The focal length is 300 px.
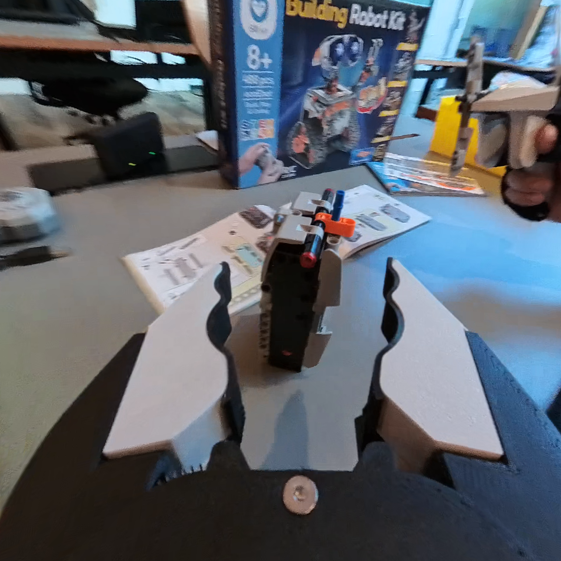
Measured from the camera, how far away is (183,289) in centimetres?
27.7

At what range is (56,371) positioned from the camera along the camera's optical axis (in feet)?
0.70

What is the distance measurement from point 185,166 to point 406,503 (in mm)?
520

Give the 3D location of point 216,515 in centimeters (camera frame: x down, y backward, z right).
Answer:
(3.8, -4.8, -1.0)

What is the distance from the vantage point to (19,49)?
1.21 meters

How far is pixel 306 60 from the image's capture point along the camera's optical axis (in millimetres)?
376

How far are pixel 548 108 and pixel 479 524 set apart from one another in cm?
30.2

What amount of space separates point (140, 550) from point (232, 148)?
0.42 meters

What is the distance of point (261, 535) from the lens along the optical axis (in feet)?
0.15

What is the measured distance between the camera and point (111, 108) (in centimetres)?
199.6

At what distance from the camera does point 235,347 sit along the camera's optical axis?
0.764 feet

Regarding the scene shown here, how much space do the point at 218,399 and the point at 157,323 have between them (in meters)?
0.04

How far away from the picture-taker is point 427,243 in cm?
35.8

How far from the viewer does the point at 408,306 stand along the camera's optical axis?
0.315ft

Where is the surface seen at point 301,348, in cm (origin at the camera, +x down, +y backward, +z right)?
(4.6, -19.8, 1.5)

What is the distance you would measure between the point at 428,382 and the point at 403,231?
34.2cm

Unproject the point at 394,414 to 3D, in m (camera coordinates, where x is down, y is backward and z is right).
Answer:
(0.030, -0.064, 0.026)
